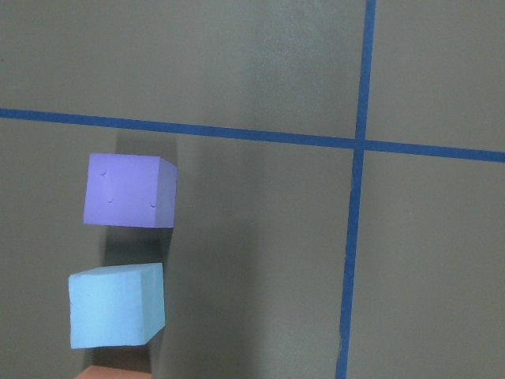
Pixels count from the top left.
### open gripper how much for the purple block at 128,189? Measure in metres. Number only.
0.08

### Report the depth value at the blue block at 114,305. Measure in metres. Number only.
0.29

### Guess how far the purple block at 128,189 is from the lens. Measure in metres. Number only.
0.31

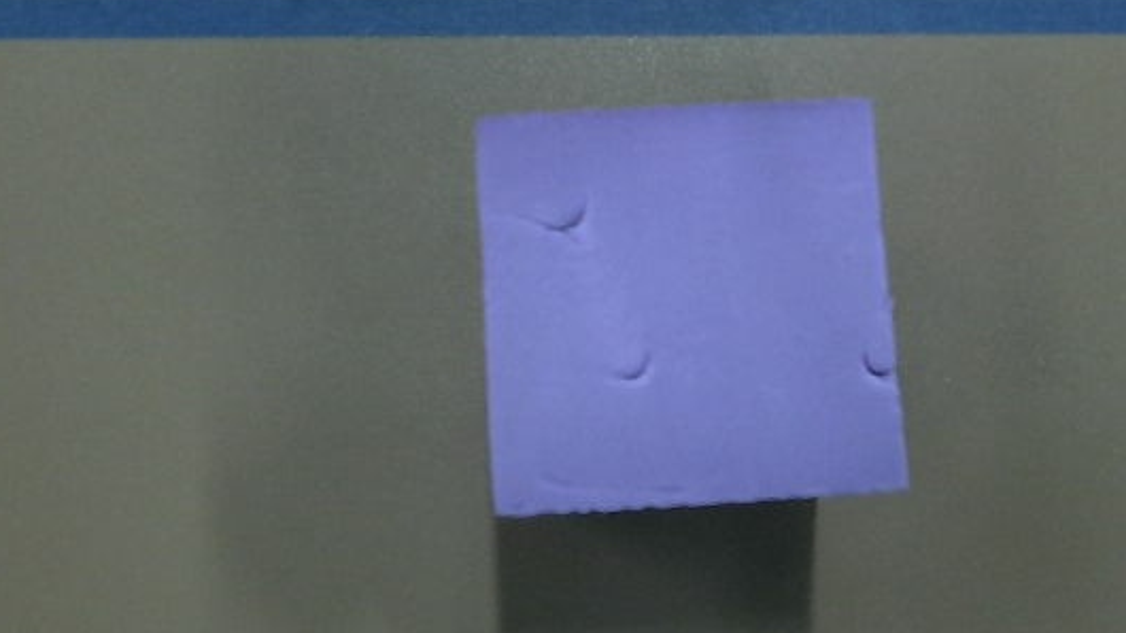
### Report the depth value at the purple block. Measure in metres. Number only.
0.15

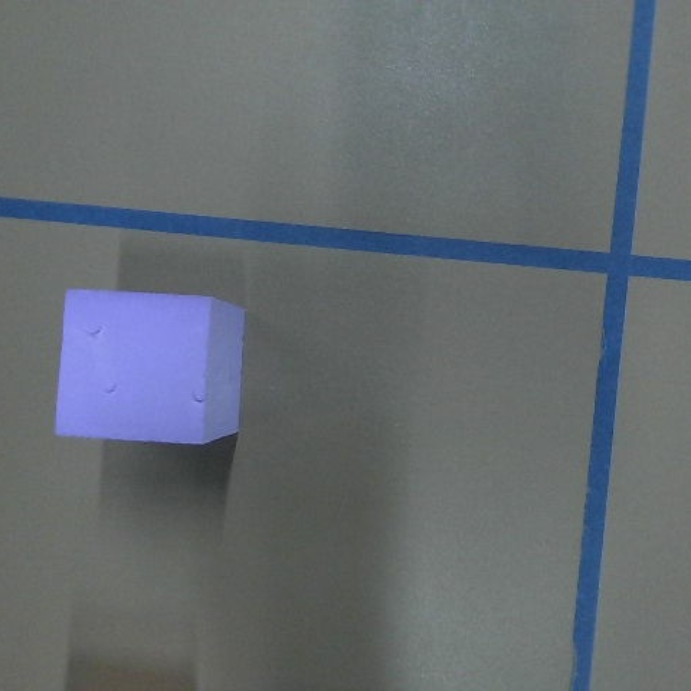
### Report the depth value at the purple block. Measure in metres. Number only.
0.27

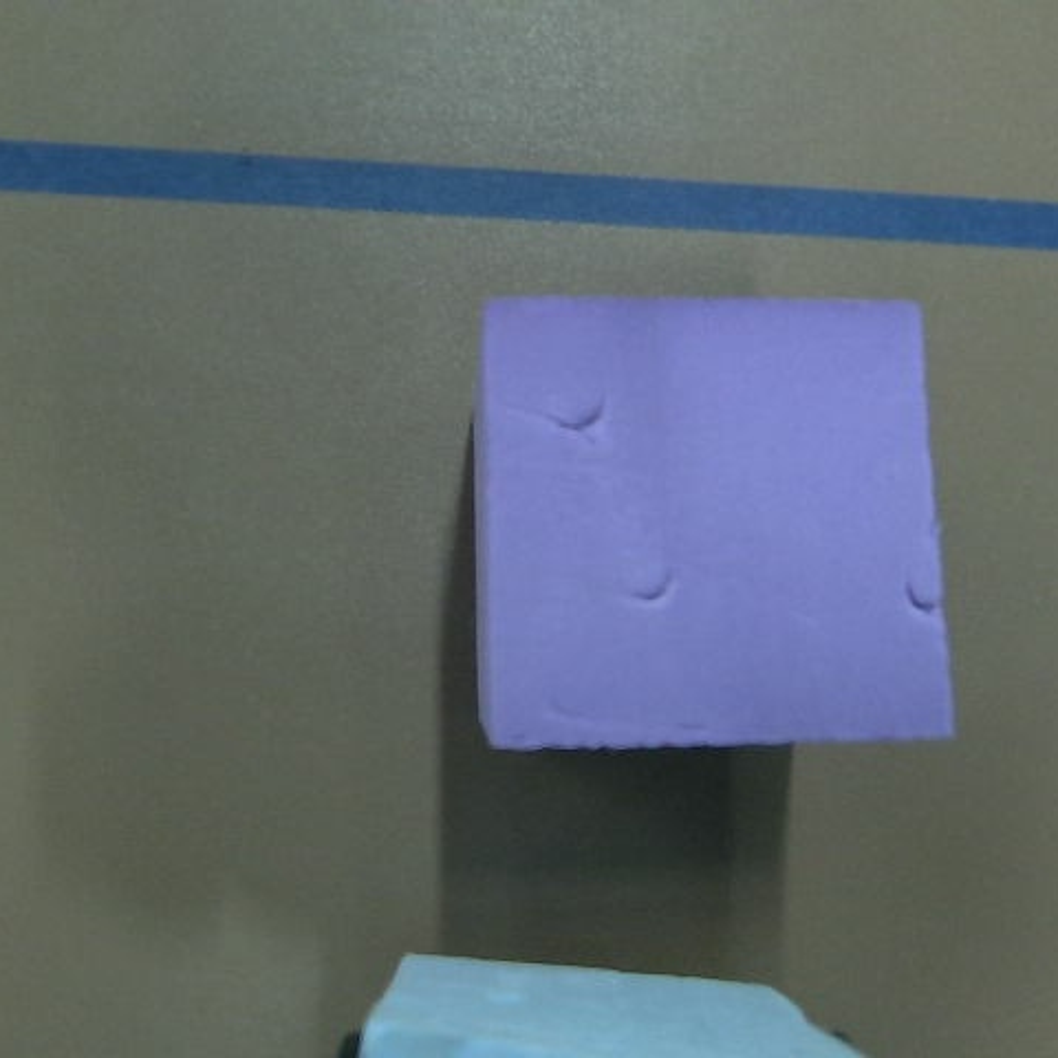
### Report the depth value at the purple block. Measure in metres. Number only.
0.14

